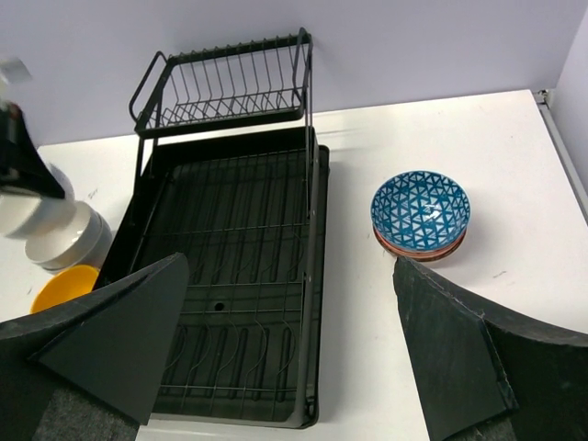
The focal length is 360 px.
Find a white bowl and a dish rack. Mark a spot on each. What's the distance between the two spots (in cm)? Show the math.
White bowl: pixel (56, 250), depth ~ 53.4 cm
Dish rack: pixel (235, 202), depth ~ 59.7 cm
Gap in the image plane ~ 26.7 cm
Depth gap = 59.7 - 53.4 = 6.3 cm
Straight-line distance = sqrt(gap in the image plane**2 + depth gap**2) = sqrt(26.7**2 + 6.3**2) = 27.4 cm
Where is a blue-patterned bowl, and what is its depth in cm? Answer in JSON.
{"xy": [419, 209], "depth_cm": 49.5}
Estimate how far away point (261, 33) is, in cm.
60.6
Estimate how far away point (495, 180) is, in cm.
54.6
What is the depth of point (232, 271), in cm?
52.8
